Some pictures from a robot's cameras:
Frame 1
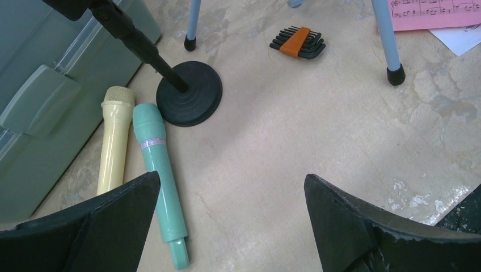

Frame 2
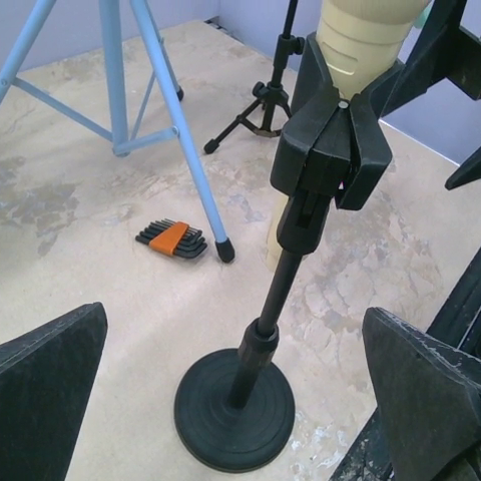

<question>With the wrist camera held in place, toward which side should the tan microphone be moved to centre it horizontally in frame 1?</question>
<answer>Right</answer>
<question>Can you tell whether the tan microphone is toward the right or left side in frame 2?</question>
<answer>Right</answer>
